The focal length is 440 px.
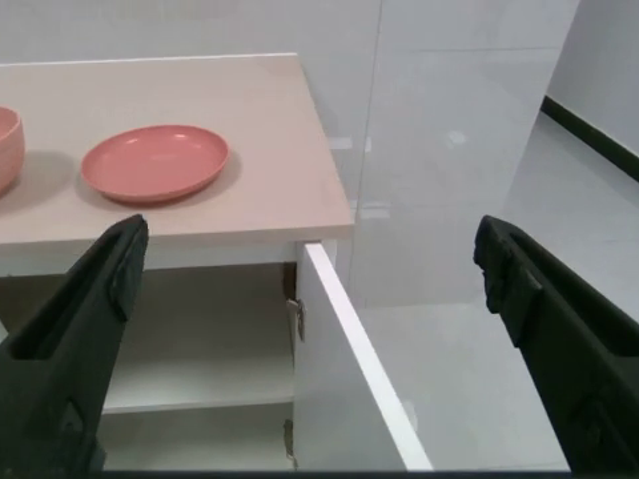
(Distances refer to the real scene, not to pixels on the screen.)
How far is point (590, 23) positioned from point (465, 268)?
1331mm

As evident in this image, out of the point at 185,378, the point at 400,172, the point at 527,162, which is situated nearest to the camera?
the point at 185,378

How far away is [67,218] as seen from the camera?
428 mm

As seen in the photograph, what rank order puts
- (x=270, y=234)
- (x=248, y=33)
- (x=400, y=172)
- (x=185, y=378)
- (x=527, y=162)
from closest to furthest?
(x=270, y=234)
(x=185, y=378)
(x=248, y=33)
(x=400, y=172)
(x=527, y=162)

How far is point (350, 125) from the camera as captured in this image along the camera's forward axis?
1025 millimetres

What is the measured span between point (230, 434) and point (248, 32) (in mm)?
823

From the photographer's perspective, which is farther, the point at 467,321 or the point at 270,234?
the point at 467,321

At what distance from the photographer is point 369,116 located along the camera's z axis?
40.03 inches

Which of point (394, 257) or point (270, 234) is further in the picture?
point (394, 257)

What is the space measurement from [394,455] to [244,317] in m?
0.523

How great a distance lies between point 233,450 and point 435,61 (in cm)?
91.6

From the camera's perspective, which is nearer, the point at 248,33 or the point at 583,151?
the point at 248,33

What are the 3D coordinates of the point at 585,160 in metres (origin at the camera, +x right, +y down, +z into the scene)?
(1.113, -0.335, 1.921)

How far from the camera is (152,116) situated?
2.058ft

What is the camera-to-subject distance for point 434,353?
1.215m

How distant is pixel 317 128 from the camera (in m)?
0.601

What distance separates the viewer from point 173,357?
71.8 centimetres

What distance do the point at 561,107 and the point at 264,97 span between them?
1949 millimetres

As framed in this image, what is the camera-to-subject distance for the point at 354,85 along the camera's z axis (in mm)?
962

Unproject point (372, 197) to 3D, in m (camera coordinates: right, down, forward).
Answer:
(0.135, -0.111, 1.173)

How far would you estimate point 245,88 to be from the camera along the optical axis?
0.716 meters

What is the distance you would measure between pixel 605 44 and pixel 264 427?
79.04 inches

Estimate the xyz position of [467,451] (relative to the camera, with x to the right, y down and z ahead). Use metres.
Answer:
(0.336, 0.487, 1.021)
